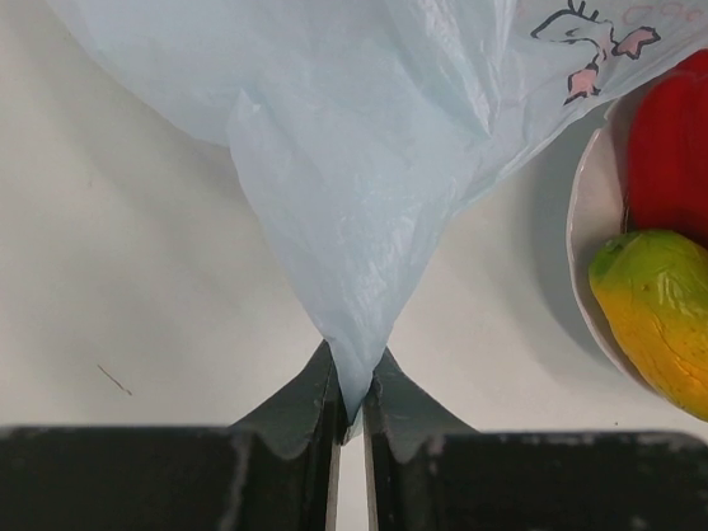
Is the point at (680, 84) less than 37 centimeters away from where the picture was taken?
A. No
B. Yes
B
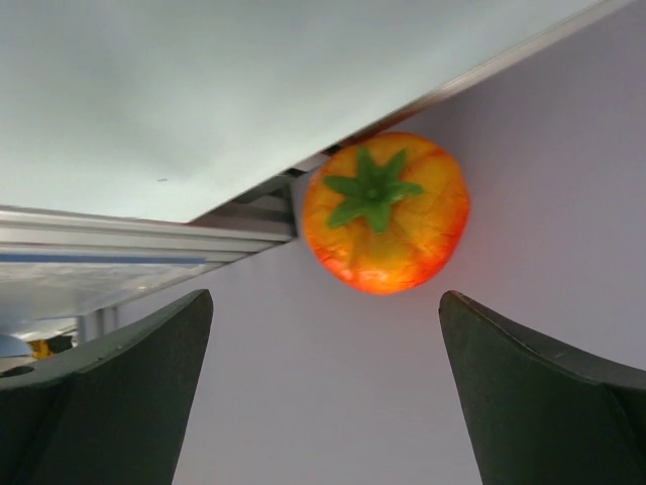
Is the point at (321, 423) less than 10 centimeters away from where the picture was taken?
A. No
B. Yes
A
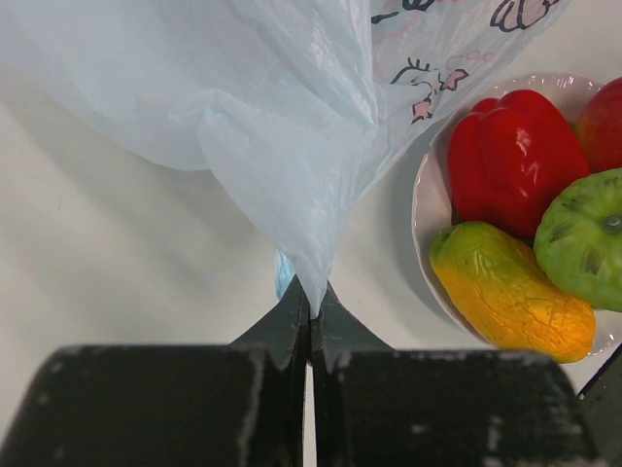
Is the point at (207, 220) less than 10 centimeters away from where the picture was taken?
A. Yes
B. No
B
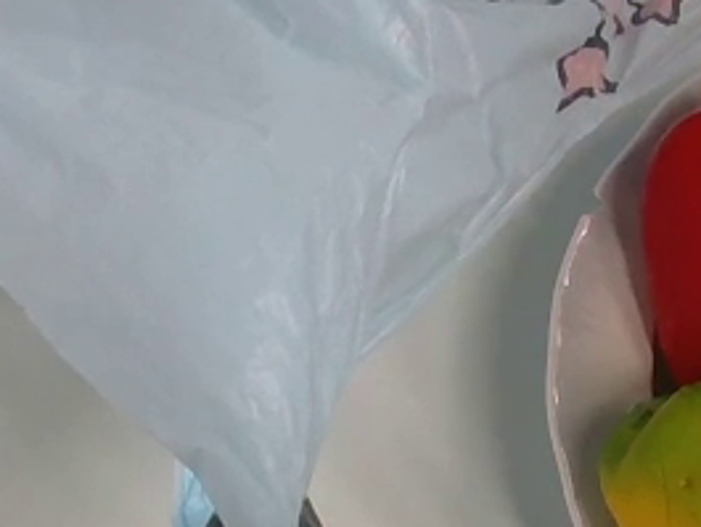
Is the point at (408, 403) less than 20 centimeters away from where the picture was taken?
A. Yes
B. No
B
